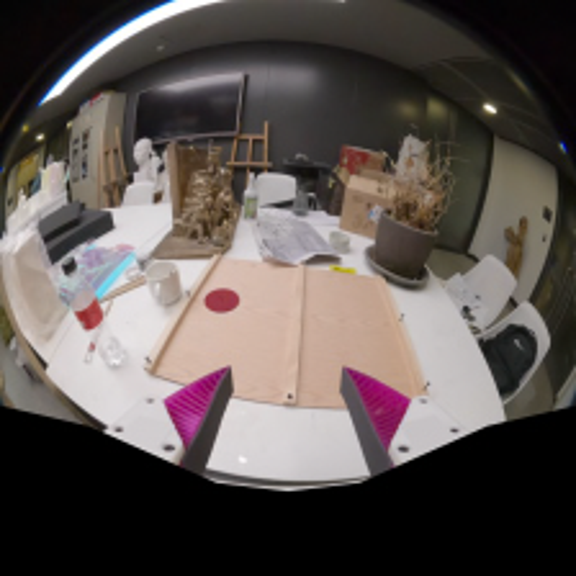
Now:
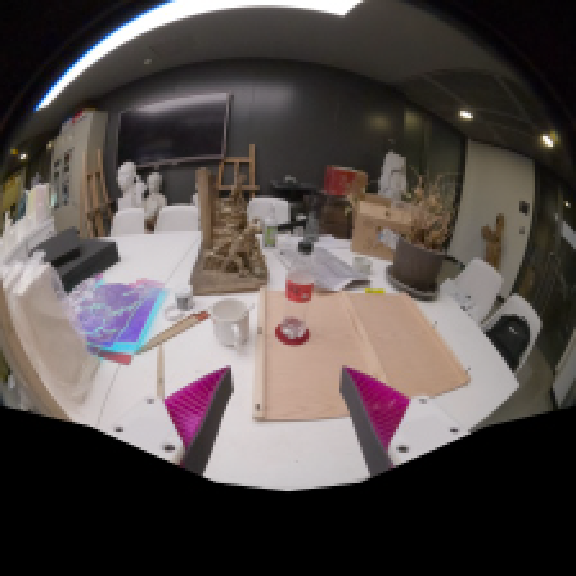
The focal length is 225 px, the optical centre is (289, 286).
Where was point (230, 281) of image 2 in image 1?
[187, 247]
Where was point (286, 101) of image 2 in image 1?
[303, 82]
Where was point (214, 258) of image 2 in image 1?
[181, 225]
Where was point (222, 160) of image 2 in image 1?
[236, 137]
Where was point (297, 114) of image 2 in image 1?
[313, 94]
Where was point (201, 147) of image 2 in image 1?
[216, 125]
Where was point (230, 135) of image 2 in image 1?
[245, 113]
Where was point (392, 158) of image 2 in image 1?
[410, 142]
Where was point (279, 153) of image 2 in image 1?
[294, 131]
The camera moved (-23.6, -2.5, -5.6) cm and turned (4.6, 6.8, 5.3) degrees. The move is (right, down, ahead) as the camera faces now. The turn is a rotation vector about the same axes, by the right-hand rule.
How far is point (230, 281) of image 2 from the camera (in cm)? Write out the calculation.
Same point in image 1: (187, 247)
Lens distortion: too large to triangulate
Depth by eye ≈ 71.1 cm
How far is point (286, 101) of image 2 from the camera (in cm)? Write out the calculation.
Same point in image 1: (303, 82)
Lens distortion: too large to triangulate
Depth by eye ≈ 191.8 cm
